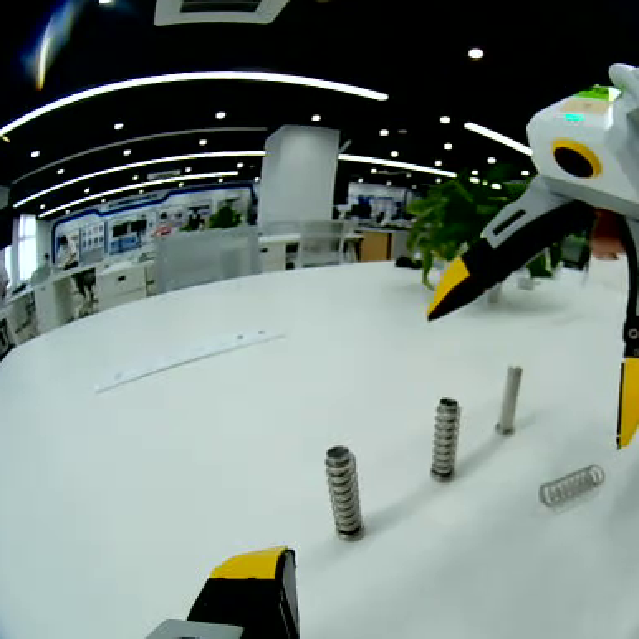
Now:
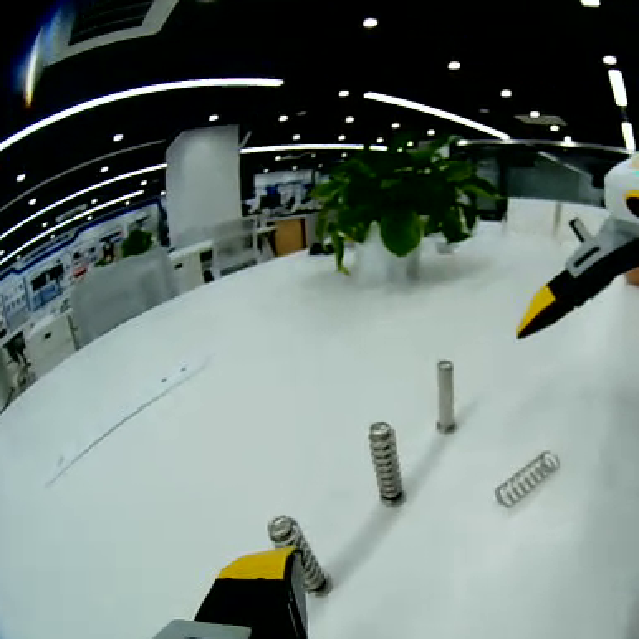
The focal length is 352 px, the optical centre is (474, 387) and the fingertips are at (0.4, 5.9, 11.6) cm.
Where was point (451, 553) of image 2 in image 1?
[488, 534]
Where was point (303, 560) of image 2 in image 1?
[349, 496]
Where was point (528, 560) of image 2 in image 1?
[560, 555]
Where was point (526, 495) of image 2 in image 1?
[568, 499]
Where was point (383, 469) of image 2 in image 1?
[441, 442]
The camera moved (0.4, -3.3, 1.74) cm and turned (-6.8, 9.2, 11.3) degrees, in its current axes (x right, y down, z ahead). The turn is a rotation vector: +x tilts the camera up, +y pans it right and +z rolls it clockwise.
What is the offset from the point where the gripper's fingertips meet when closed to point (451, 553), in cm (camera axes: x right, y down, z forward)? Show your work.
Same point in image 1: (488, 534)
Lens distortion: too large to triangulate
Depth ~ 18.8 cm
Right of the camera ~ -1.3 cm
Down from the camera ~ 9.7 cm
Offset = (right, down, depth) - fingertips = (-1.3, 9.7, 18.8) - (0.4, 5.9, 11.6) = (-1.7, 3.8, 7.2) cm
Between the fingers? no
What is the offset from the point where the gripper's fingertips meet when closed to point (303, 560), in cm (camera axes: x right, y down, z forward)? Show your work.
Same point in image 1: (349, 496)
Lens distortion: too large to triangulate
Depth ~ 14.2 cm
Right of the camera ~ -8.3 cm
Down from the camera ~ 8.5 cm
Offset = (right, down, depth) - fingertips = (-8.3, 8.5, 14.2) - (0.4, 5.9, 11.6) = (-8.7, 2.6, 2.6) cm
Between the fingers? no
